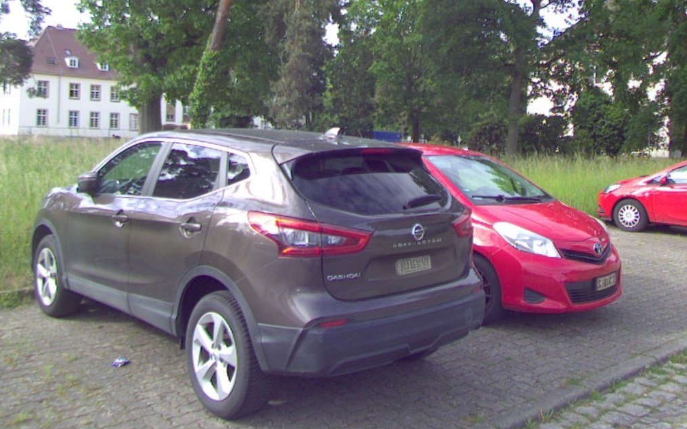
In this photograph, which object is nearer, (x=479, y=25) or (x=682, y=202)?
(x=682, y=202)

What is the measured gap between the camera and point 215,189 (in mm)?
4103

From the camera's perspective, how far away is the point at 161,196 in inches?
178

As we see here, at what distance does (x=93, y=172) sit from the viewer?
17.2 feet

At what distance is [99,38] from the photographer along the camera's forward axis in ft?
102

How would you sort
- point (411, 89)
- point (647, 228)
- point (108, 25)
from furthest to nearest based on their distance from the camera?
point (411, 89) → point (108, 25) → point (647, 228)

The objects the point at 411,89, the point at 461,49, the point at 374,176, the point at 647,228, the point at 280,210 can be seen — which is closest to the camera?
the point at 280,210

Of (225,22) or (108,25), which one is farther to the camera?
(108,25)

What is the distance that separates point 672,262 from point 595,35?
1033 inches

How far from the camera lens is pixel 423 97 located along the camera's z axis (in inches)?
2372

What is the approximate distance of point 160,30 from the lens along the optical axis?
28.0 metres

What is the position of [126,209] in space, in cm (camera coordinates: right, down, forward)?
(-151, -4, 473)

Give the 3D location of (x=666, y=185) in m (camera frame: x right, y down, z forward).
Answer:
(5.78, -0.51, 12.16)

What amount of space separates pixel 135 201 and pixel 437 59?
31.9 meters

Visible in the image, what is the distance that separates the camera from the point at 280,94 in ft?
90.0

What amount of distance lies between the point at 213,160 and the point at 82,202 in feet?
5.18

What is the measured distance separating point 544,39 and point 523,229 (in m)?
34.6

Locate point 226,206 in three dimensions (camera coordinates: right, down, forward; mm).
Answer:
(-663, -48, 3839)

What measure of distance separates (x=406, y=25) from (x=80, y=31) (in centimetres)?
4071

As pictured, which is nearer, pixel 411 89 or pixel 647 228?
pixel 647 228

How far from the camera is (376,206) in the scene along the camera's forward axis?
3914 millimetres

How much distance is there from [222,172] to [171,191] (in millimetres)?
625

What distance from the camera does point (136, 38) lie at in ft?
98.2
